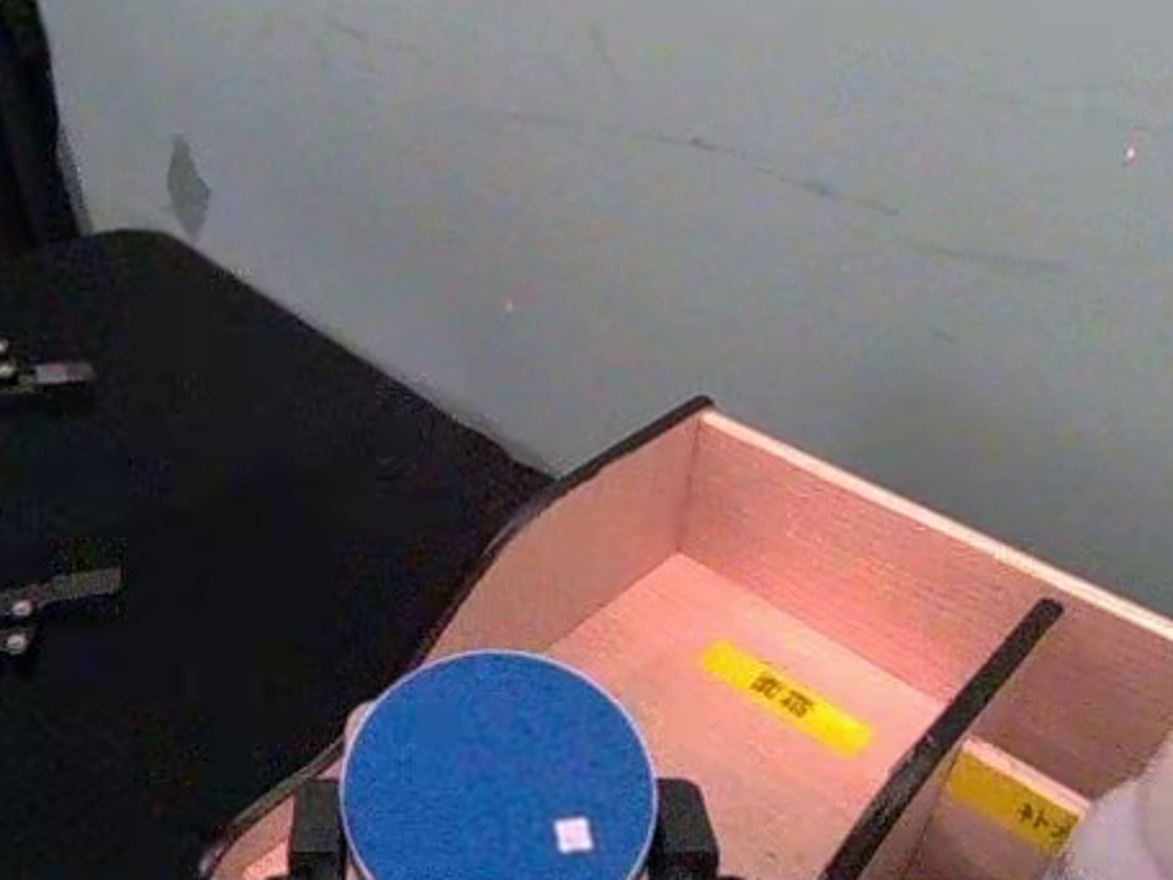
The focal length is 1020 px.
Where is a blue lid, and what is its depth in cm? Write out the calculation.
Pixel: (500, 791)
Edges: (340, 797), (654, 797)
Span in pixels = 654 - 340 = 314 px
Actual span ≈ 4.4 cm
Depth = focal length * actual span / span in pixels = 1020 * 4.4 / 314 = 14.3 cm
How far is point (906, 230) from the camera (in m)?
0.316
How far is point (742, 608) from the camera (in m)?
0.311
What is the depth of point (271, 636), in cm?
42.4
